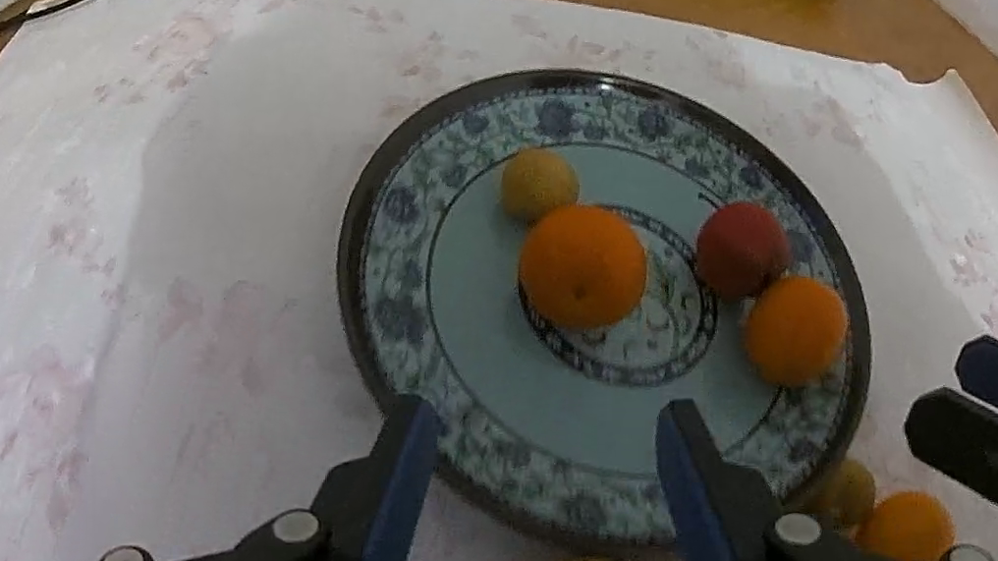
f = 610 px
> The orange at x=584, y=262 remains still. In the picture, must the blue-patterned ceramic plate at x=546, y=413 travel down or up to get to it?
Up
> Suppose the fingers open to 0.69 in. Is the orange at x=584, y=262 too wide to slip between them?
Yep
